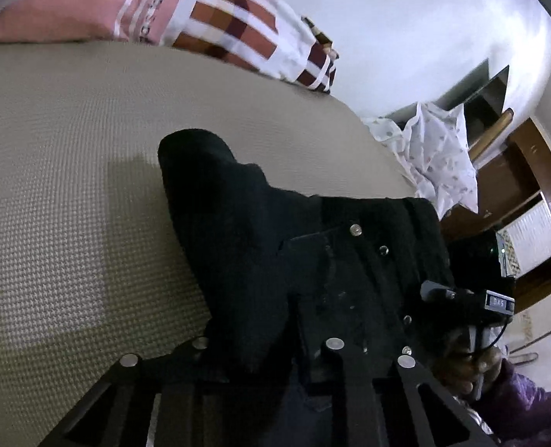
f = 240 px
**distance from camera to the spot at (361, 358)? A rough figure will do. Write numbers in words.**
seventy-five millimetres

**Work out how far the spot at (404, 112) is from the camera's viewpoint. A rough figure will do. Write numbers in words.**
nine hundred ninety-two millimetres

**Which of the spot at (199, 391) or the spot at (351, 138) is the shorter distance from the camera?**
the spot at (199, 391)

**Is the spot at (165, 271) less than 50 millimetres from the camera? Answer yes or no.**
no

**Which is further into the scene, the spot at (245, 104) or the spot at (134, 156)?**
the spot at (245, 104)

**Give an estimate of the distance between the spot at (351, 138) and the spot at (165, 271). A rough figure will do. Write numbers in words.**
four hundred eighty-seven millimetres

